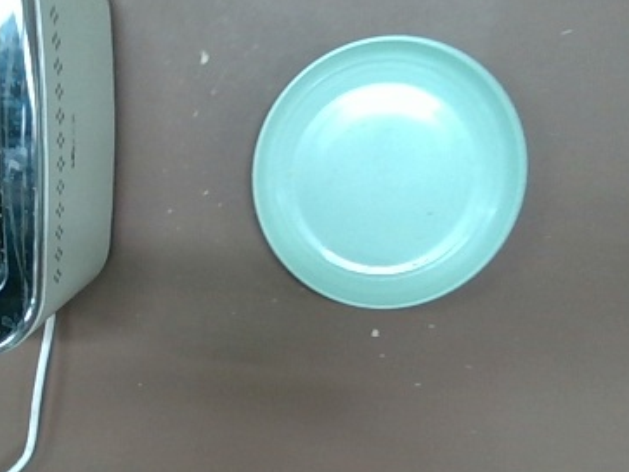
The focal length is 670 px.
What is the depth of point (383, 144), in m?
0.505
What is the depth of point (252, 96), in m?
0.507
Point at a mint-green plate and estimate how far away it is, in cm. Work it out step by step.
Location: (392, 169)
Opposite edges: (253, 172), (525, 172)
Span in the image = 525 - 253 = 272 px
True span ≈ 19.9 cm
Distance from the camera = focal length × true span / span in the image = 670 × 19.9 / 272 = 49.0 cm
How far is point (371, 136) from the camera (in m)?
0.503
